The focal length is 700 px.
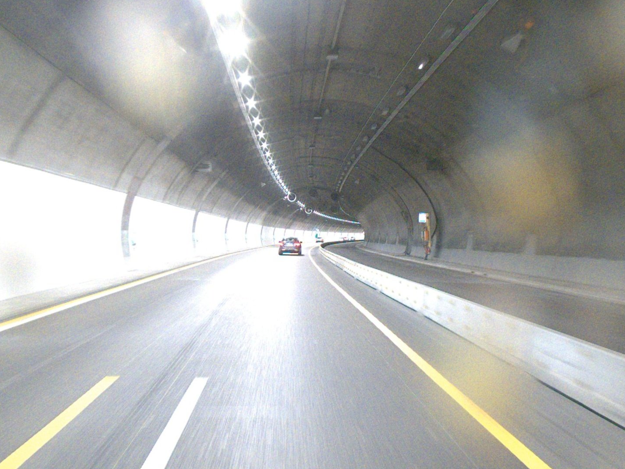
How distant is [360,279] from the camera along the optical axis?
82.8 ft

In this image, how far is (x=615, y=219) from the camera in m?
22.2

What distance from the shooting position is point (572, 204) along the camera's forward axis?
25.2m

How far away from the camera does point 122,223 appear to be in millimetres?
28255

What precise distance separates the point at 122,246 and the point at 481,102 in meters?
15.0

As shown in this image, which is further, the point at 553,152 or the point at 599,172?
the point at 553,152

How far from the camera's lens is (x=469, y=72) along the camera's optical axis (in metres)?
24.8

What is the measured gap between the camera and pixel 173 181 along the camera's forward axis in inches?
1417

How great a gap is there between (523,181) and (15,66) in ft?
70.9

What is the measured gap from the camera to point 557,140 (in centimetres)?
2411

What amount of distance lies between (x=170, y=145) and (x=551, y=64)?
1602cm

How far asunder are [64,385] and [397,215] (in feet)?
199

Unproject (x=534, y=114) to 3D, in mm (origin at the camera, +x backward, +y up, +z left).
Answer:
(-24051, 3892, -7536)

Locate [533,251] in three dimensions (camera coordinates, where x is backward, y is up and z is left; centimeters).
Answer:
(-2922, -67, -910)

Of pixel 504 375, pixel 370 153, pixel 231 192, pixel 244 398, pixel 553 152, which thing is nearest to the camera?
pixel 244 398

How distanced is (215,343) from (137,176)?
64.6 feet

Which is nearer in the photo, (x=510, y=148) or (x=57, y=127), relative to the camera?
(x=57, y=127)

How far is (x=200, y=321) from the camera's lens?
491 inches

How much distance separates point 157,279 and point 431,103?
1440 centimetres

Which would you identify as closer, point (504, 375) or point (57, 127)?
point (504, 375)

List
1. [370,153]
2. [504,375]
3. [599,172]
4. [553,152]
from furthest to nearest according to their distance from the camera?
[370,153] → [553,152] → [599,172] → [504,375]

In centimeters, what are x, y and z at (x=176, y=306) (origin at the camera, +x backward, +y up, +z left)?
(-1501, -147, 290)

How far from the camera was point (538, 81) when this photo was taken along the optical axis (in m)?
21.8
